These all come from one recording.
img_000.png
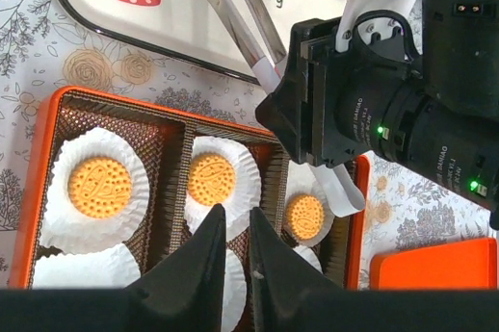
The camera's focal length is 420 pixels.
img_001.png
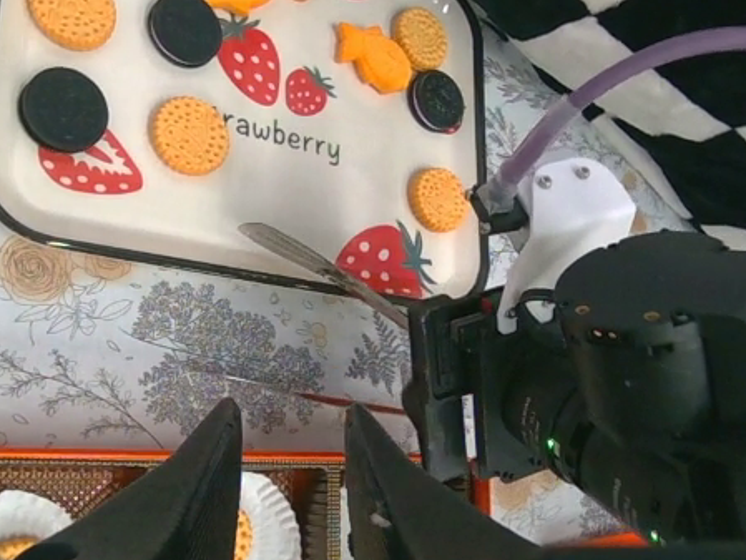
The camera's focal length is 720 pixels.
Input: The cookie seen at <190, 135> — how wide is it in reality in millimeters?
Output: 50 mm.
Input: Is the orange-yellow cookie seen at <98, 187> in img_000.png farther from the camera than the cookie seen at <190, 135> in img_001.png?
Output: Nope.
